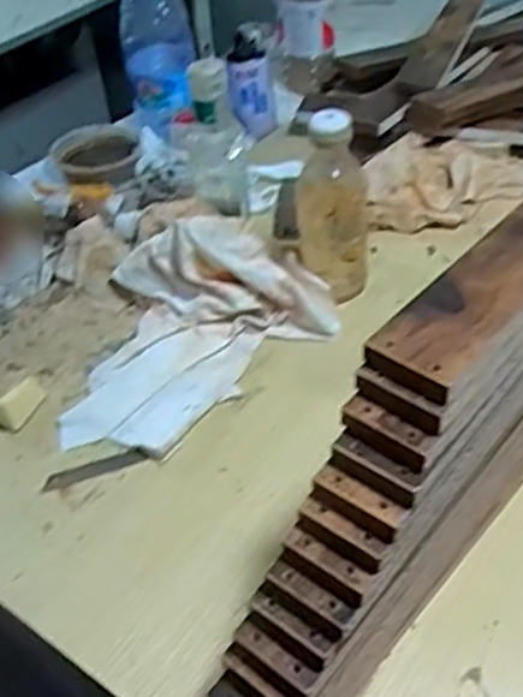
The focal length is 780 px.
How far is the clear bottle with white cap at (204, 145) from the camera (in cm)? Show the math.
Opposite edges: (192, 63), (237, 215)
Real size ≈ 18.0 cm
Apparent size = √((237 − 192)² + (215 − 63)²) = 159 px
Depth = focal length × real size / apparent size = 780 × 18.0 / 159 = 88.3 cm
